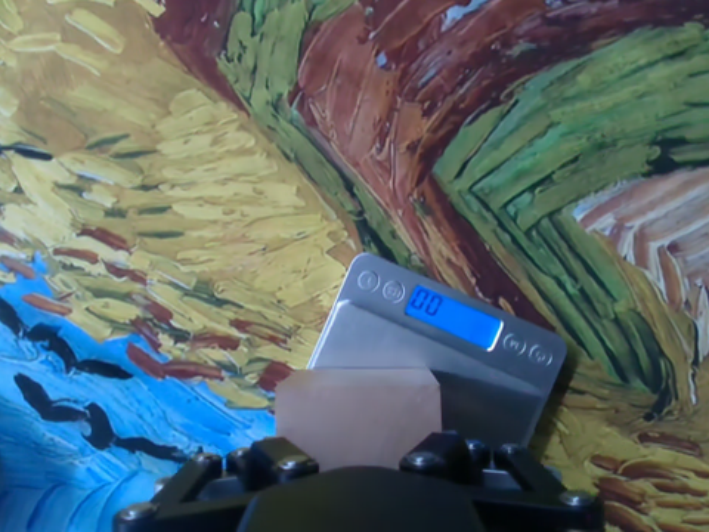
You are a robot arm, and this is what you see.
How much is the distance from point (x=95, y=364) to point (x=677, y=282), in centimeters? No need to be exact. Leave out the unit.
27

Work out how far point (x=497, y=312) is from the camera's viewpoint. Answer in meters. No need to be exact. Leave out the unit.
0.30

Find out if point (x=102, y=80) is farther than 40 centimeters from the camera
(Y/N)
N

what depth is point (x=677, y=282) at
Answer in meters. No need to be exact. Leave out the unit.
0.30

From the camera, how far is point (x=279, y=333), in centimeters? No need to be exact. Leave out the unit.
32

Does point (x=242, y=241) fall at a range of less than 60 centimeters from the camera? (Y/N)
Y

